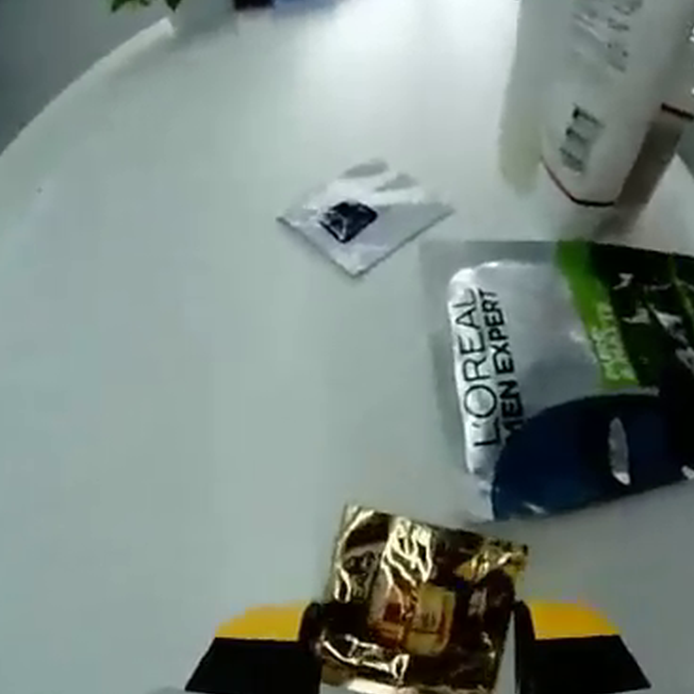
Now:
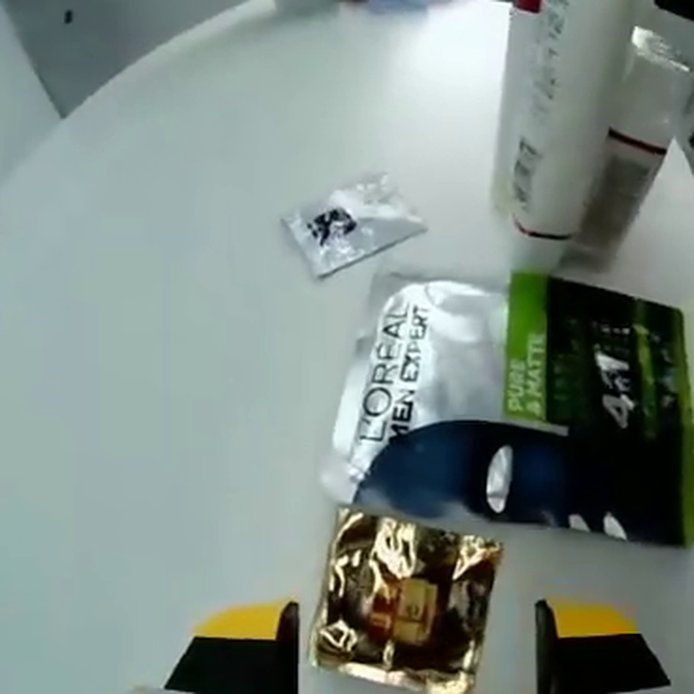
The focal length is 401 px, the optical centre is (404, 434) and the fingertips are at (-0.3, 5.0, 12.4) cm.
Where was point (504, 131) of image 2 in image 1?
[523, 104]
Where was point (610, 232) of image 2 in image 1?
[641, 194]
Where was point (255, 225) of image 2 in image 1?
[248, 231]
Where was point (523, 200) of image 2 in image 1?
[578, 170]
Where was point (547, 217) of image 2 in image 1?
[600, 184]
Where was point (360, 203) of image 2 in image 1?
[370, 192]
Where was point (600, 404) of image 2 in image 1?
[676, 359]
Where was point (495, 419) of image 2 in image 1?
[599, 393]
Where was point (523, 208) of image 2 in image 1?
[576, 177]
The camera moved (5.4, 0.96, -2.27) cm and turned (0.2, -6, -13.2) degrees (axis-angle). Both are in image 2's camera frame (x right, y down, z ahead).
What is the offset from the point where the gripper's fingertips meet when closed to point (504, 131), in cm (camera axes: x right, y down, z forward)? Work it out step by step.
Same point in image 1: (523, 104)
Lens distortion: too large to triangulate
Depth by eye ~ 14.8 cm
Right of the camera ~ 4.8 cm
Down from the camera ~ -14.7 cm
Offset = (right, down, depth) - fingertips = (4.8, -14.7, 14.8) - (-0.3, 5.0, 12.4) = (5.1, -19.7, 2.4) cm
Between the fingers? no
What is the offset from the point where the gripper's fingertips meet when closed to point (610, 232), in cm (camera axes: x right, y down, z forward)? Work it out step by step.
Same point in image 1: (641, 194)
Lens distortion: too large to triangulate
Depth by eye ~ 14.8 cm
Right of the camera ~ 9.4 cm
Down from the camera ~ -9.2 cm
Offset = (right, down, depth) - fingertips = (9.4, -9.2, 14.8) - (-0.3, 5.0, 12.4) = (9.7, -14.2, 2.4) cm
Between the fingers? no
